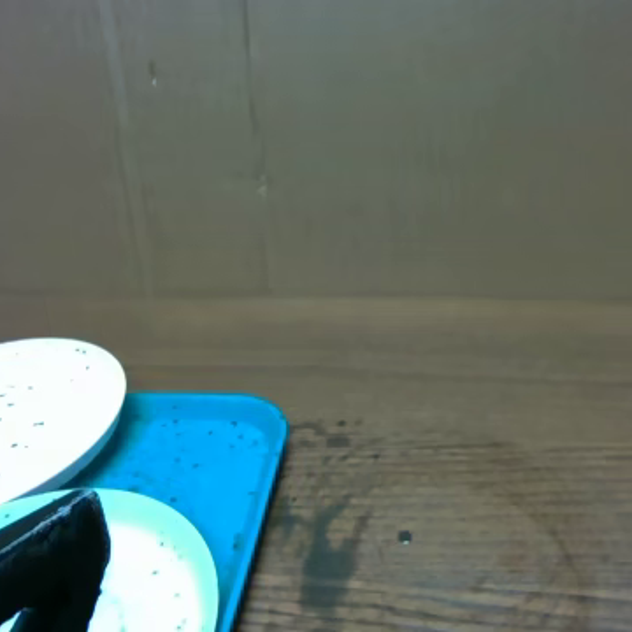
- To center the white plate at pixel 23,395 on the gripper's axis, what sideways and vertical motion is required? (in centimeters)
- Aligning the claw with the white plate at pixel 23,395 in the end effector's frame takes 27.0 centimeters left and 16.4 centimeters down.
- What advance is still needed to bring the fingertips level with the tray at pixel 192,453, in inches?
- 9.5 inches along the approach axis.
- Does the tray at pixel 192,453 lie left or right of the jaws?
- Left, judging by the image.
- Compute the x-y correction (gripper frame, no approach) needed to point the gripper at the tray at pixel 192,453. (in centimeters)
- To line the gripper up with the tray at pixel 192,453 in its own frame, it should move 12.8 centimeters left and 17.8 centimeters down.
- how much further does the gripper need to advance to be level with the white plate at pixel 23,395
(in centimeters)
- Looks like 29.2 centimeters.
